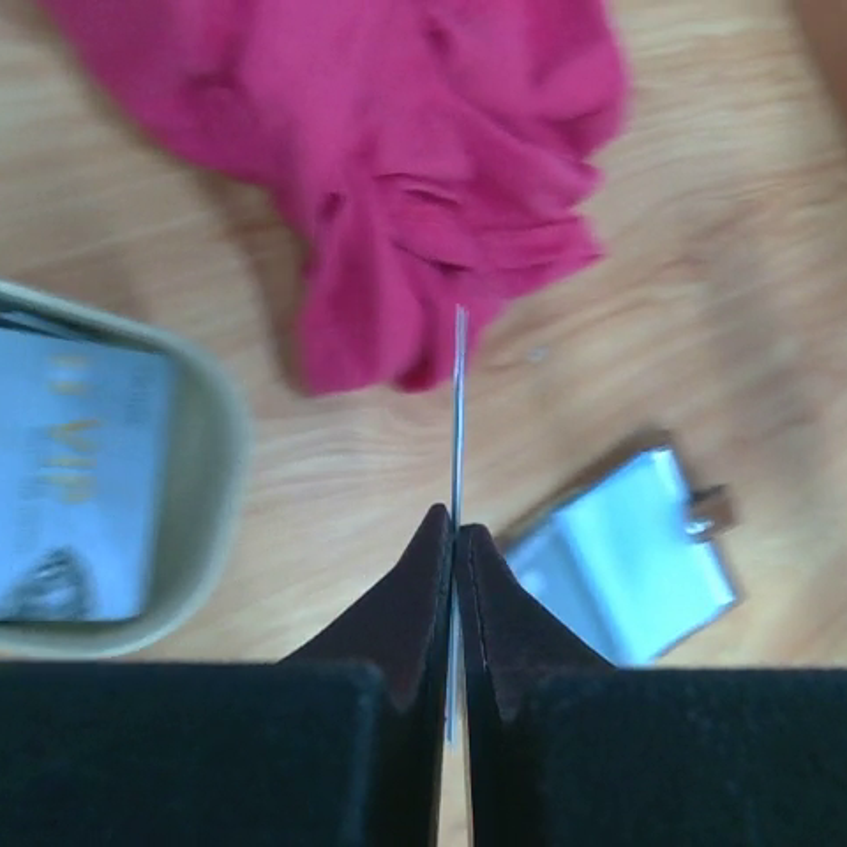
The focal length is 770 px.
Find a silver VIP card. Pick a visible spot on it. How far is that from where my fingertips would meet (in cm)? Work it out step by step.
Where the fingertips would meet: at (460, 526), depth ~ 14.9 cm
Silver VIP card: at (57, 442), depth ~ 23.1 cm
Forward = object depth - fingertip depth = 23.1 - 14.9 = 8.2 cm
Right of the fingertips ~ -12.3 cm
Down from the fingertips ~ -1.5 cm
Total distance = sqrt(forward**2 + right**2 + down**2) = sqrt(8.2**2 + (-12.3)**2 + (-1.5)**2) = 14.9 cm
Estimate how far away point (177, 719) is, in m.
0.032
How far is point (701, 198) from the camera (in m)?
0.405
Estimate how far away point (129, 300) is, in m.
0.269
